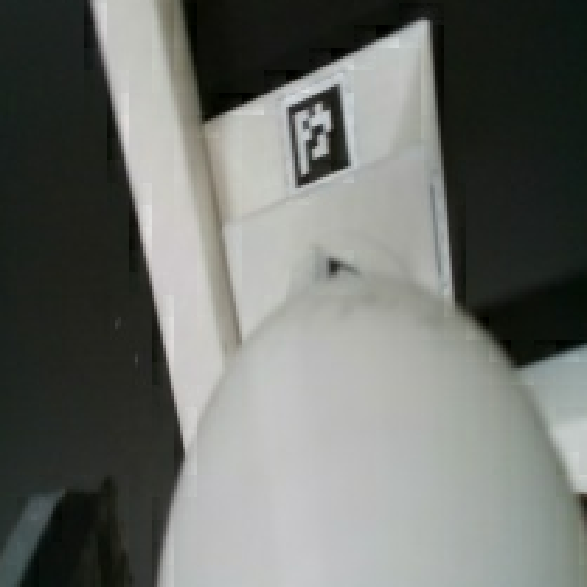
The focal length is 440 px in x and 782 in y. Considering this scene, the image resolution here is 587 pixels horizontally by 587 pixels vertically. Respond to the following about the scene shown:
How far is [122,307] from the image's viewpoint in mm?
195

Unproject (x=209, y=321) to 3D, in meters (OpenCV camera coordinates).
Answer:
(-0.030, 0.006, 0.160)

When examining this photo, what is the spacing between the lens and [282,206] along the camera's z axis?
12.1 centimetres

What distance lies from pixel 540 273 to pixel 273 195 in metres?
0.11

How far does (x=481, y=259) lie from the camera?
0.599 ft

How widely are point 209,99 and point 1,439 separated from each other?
13.7 centimetres

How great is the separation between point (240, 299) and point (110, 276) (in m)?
0.09

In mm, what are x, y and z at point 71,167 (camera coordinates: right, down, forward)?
(-93, -30, 185)

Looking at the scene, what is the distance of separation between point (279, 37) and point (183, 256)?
6.1 centimetres

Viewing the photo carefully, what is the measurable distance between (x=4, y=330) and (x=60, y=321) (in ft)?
0.09

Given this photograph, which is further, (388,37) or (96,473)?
(96,473)

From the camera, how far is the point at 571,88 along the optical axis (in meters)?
0.17

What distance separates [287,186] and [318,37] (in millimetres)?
36

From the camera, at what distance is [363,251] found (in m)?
0.12

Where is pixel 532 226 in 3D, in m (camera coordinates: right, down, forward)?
(0.096, -0.015, 0.179)

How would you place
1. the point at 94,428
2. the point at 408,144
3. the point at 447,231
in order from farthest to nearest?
the point at 94,428 > the point at 447,231 > the point at 408,144

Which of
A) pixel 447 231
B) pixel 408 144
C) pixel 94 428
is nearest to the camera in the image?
pixel 408 144

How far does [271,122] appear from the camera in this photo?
0.553 feet

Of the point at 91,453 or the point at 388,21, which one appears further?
the point at 91,453

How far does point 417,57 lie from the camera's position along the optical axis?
160mm

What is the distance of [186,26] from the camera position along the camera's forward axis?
17.2 cm

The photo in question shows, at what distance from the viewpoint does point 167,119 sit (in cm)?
14.8

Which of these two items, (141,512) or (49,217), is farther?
(141,512)
